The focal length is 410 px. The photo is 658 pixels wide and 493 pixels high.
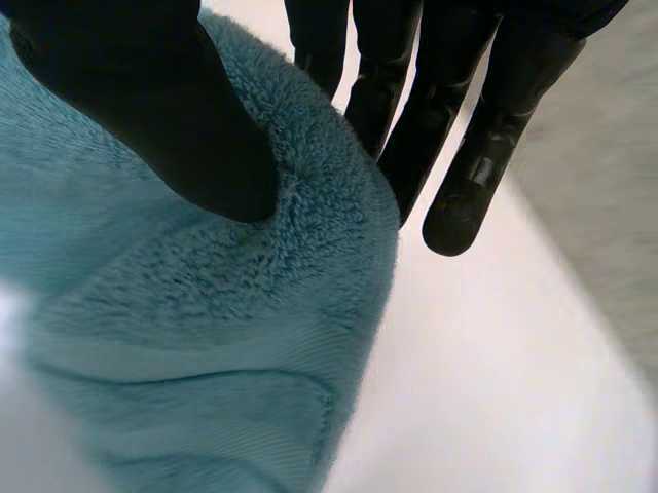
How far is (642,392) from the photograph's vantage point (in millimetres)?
550

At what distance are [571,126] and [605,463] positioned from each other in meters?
0.422

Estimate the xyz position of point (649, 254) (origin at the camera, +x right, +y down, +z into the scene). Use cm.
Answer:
(42.7, 1.5, 52.9)

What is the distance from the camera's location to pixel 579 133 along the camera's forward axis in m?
0.547

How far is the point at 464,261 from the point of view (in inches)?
19.31

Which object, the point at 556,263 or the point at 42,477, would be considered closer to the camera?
the point at 42,477

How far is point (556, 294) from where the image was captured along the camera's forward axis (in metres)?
0.553

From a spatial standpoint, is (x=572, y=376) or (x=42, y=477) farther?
(x=572, y=376)

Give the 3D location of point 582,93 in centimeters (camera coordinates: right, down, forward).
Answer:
(34.2, -19.9, 53.3)

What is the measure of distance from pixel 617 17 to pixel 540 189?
0.744ft

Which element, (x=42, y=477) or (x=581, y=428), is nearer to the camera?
(x=42, y=477)

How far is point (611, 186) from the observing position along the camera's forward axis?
53.9 centimetres

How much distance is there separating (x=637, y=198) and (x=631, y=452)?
314mm

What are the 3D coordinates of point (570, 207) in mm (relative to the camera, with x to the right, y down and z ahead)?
(353, -51, 579)

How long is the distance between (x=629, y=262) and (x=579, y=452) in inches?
10.48

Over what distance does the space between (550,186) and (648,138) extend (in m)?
0.125

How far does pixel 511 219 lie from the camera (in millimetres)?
578

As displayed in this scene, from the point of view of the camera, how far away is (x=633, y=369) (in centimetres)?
57.0

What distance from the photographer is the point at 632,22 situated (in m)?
0.481

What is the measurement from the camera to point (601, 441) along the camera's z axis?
46.6 centimetres

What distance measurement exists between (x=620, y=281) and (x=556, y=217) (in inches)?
4.78
